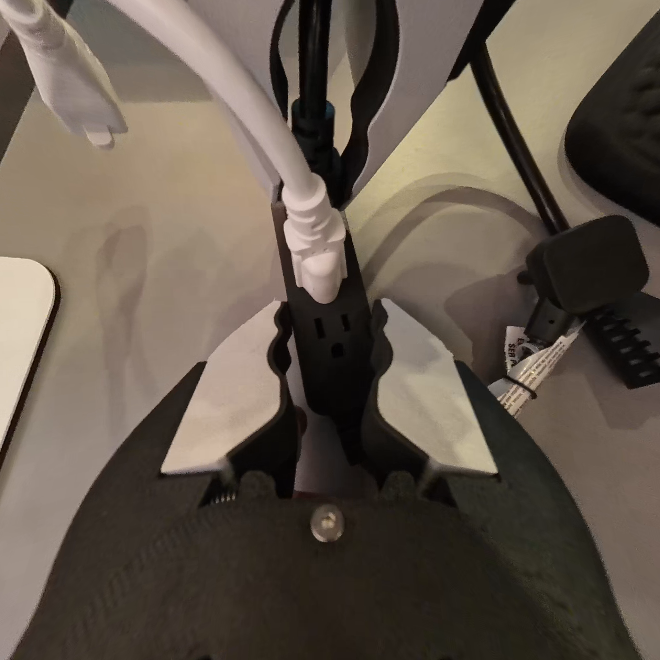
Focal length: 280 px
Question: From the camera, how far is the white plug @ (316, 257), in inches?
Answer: roughly 4.2 in

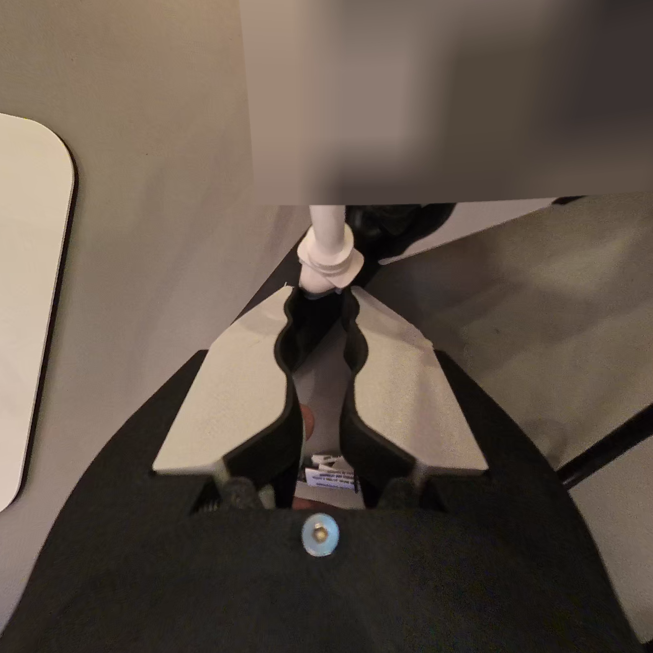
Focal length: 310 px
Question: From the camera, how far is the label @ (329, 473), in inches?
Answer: roughly 6.9 in

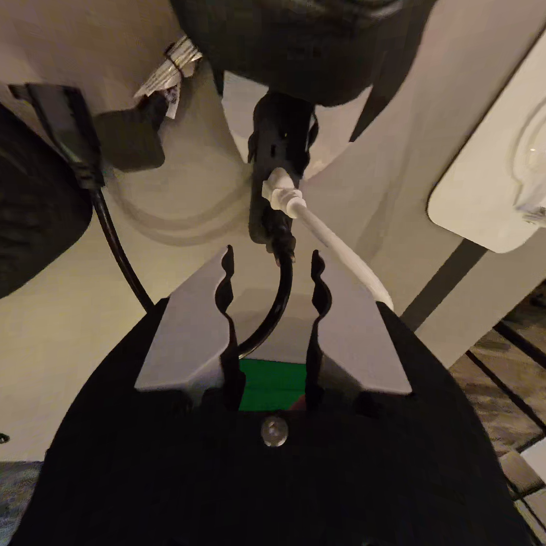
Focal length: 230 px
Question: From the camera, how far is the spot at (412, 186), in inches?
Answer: roughly 9.3 in

